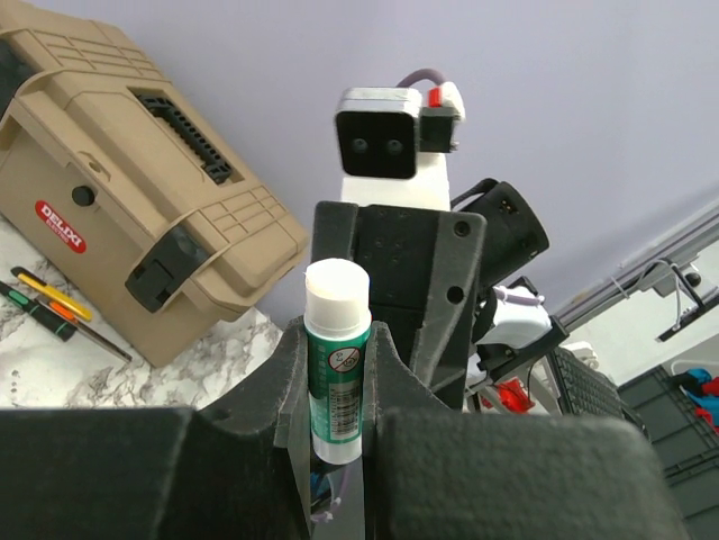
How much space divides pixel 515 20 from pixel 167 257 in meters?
0.57

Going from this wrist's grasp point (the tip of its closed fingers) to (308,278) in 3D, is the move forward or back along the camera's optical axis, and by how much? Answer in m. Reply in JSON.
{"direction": "back", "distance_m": 0.031}

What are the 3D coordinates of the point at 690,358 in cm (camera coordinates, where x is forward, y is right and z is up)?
(254.5, 191.2, -48.3)

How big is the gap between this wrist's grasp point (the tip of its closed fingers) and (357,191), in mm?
113

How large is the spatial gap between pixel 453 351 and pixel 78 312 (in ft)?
1.72

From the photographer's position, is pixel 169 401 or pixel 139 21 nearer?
pixel 169 401

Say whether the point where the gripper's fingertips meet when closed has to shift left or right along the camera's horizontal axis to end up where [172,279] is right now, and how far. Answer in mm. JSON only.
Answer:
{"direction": "left", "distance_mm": 207}

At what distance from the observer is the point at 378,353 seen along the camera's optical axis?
11.1cm

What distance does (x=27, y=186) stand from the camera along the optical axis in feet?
1.71

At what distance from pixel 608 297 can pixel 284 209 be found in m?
0.57

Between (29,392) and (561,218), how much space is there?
0.77 m

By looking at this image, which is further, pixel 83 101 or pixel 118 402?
pixel 118 402

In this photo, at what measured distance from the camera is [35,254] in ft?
1.84

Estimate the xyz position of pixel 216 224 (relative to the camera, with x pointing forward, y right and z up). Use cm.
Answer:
(50.9, -17.0, 5.9)

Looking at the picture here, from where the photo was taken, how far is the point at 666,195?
71.0 cm

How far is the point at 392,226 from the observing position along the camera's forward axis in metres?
0.22

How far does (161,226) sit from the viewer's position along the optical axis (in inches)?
19.14

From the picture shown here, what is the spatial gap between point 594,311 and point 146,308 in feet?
2.36

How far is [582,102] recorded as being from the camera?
660 mm

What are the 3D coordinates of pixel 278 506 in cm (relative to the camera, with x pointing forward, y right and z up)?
(6.3, -1.2, -3.3)

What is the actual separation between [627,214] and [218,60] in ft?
2.32

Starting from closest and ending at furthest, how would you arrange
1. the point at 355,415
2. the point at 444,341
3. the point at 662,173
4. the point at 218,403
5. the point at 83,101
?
the point at 218,403
the point at 355,415
the point at 444,341
the point at 83,101
the point at 662,173

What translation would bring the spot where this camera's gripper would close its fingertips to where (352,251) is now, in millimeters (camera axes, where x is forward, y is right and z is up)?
(66, 1, 31)

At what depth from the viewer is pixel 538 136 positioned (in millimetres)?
687

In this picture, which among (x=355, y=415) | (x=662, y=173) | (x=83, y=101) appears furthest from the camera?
(x=662, y=173)

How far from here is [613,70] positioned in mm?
635

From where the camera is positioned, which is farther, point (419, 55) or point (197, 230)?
point (419, 55)
